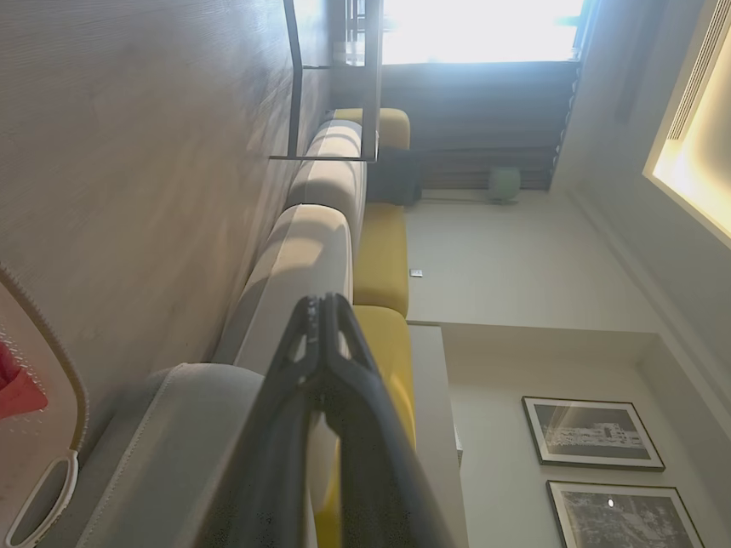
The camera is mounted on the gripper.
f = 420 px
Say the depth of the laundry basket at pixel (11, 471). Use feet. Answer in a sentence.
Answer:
It's roughly 1.4 ft from the lens.
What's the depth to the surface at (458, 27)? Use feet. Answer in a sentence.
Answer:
I'd say 11.6 ft.
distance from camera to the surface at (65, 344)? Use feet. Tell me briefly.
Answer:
About 2.0 ft.
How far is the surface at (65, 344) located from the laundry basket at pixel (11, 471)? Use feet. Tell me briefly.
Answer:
Best guess: 0.8 ft.
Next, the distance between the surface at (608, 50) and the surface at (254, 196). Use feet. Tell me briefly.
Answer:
Approximately 11.2 ft.
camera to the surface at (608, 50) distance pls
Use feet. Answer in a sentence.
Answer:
It's roughly 11.2 ft from the lens.
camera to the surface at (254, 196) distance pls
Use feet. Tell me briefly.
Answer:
Maybe 5.1 ft.
